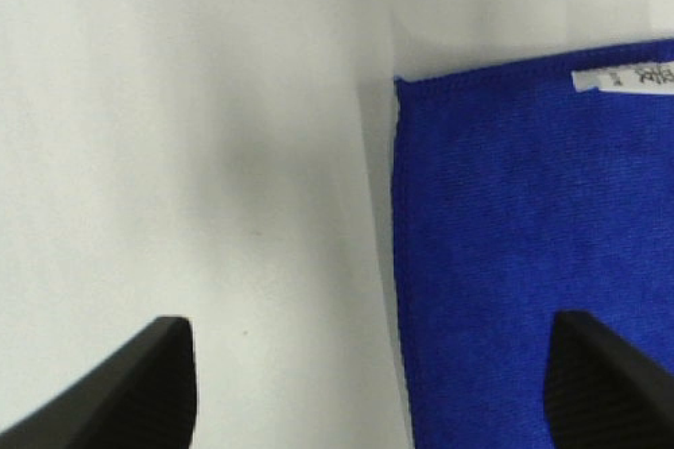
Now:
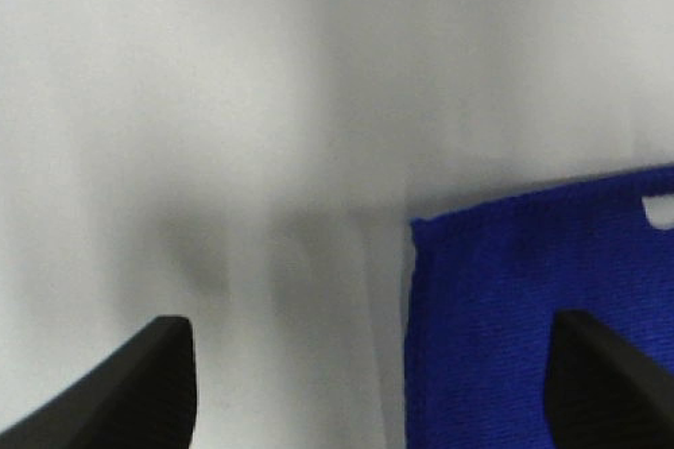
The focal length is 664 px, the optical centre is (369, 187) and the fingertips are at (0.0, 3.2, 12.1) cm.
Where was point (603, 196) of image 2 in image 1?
[542, 71]
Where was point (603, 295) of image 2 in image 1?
[543, 149]
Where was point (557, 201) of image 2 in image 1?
[507, 75]
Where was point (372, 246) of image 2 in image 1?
[365, 100]
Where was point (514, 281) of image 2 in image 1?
[475, 138]
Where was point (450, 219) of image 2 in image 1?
[425, 83]
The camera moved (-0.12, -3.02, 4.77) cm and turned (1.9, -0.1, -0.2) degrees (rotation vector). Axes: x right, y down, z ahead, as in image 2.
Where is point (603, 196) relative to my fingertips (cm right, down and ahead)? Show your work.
In image 1: (542, 71)
Lens distortion: small
With the camera's turn undone = (542, 71) rotated by (-1.9, 0.1, 0.2) degrees = (543, 94)
Disparity in y = 94 − 196 = -102 px
Pixels from centre = 94 − 187 = -93 px
Depth = (focal length × move down − pixels from centre × move ahead) ÷ disparity = (664 × (-3.02) − (-93) × 4.77) ÷ (-102) = (-2005.28 − (-443.61)) ÷ (-102) = -1561.67 ÷ (-102) = 15.3 cm
Right of the camera = (x − centre x) × depth ÷ focal length = (603 − 369) × 15.3 ÷ 664 = 5.4 cm
Down from the camera = (y − centre y) × depth ÷ focal length = (196 − 187) × 15.3 ÷ 664 = 0.2 cm
From the fingertips = (right, down, depth) − fingertips = (5.4, 0.2, 15.3) − (0.0, 3.2, 12.1) = (5.4, -3.0, 3.2) cm
If I closed now, would that point be between the fingertips? no
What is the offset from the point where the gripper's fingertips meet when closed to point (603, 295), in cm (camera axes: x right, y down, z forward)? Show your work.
In image 1: (543, 149)
Lens distortion: small
With the camera's turn undone = (543, 149) rotated by (-1.9, 0.1, 0.2) degrees = (544, 172)
Disparity in y = 172 − 295 = -123 px
Pixels from centre = 172 − 187 = -15 px
Depth = (focal length × move down − pixels from centre × move ahead) ÷ disparity = (664 × (-3.02) − (-15) × 4.77) ÷ (-123) = (-2005.28 − (-71.55)) ÷ (-123) = -1933.73 ÷ (-123) = 15.7 cm
Right of the camera = (x − centre x) × depth ÷ focal length = (603 − 369) × 15.7 ÷ 664 = 5.5 cm
Down from the camera = (y − centre y) × depth ÷ focal length = (295 − 187) × 15.7 ÷ 664 = 2.6 cm
From the fingertips = (right, down, depth) − fingertips = (5.5, 2.6, 15.7) − (0.0, 3.2, 12.1) = (5.5, -0.6, 3.6) cm
If I closed now, would that point be between the fingertips? no
